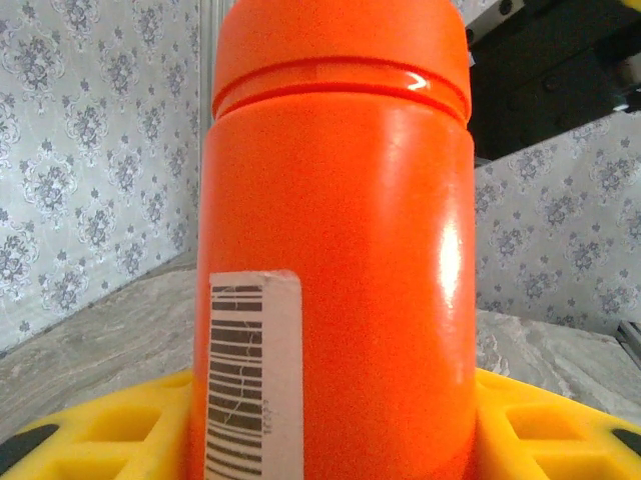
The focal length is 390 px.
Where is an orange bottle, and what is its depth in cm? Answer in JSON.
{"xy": [335, 369], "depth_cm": 5.3}
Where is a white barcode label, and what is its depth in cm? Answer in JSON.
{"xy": [254, 392], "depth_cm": 5.5}
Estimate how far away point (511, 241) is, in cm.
64.1
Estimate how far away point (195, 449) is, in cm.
6.1
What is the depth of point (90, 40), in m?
0.458
